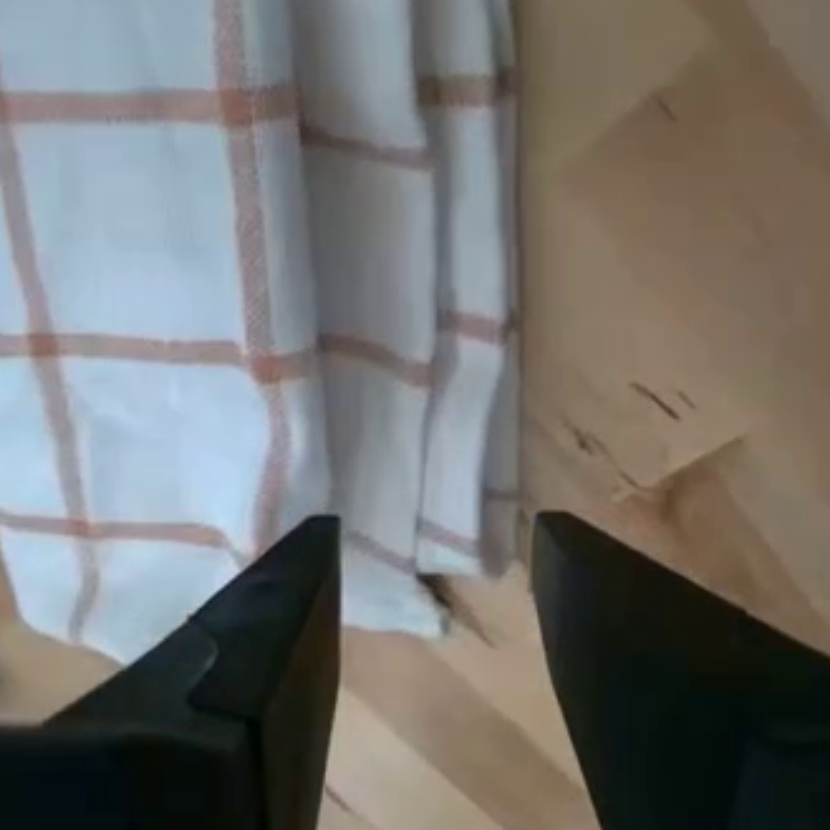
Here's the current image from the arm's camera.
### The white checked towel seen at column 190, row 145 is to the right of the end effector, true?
no

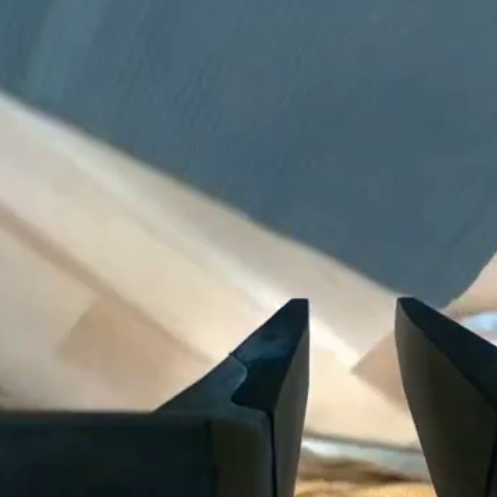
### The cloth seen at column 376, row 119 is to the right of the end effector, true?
yes

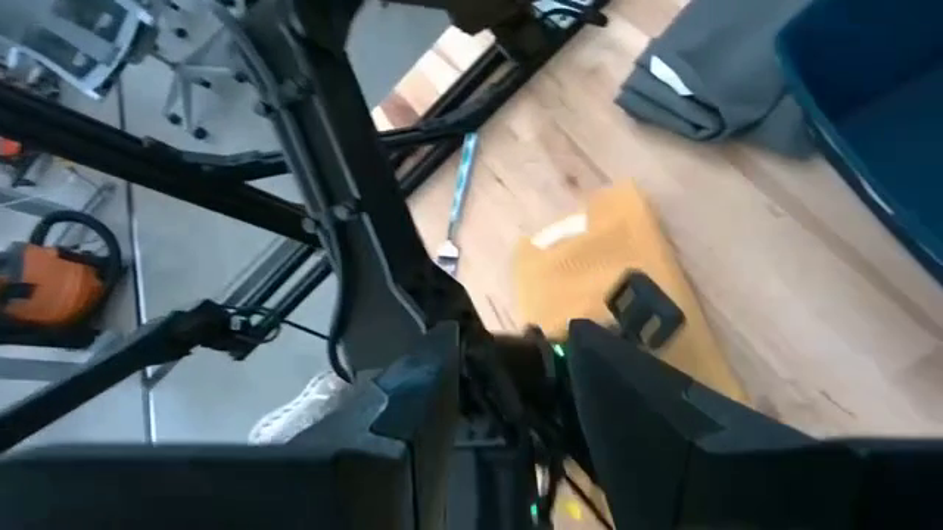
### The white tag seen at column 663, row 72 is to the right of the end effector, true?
yes

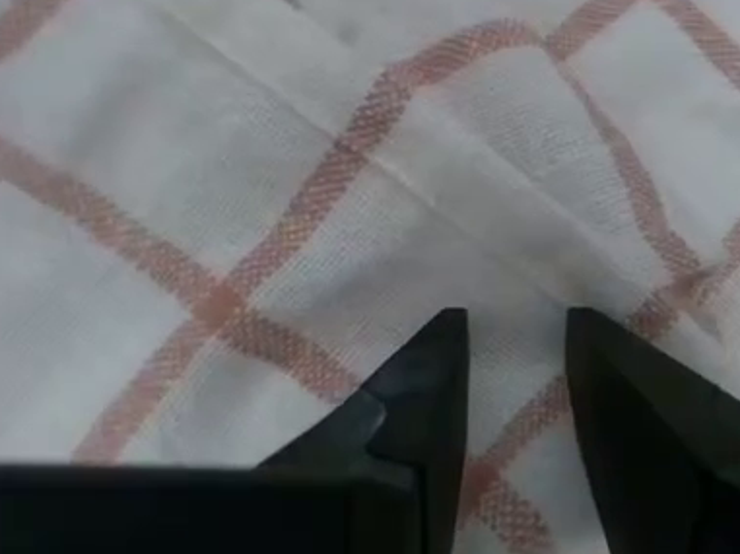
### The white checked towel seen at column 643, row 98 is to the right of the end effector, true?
yes

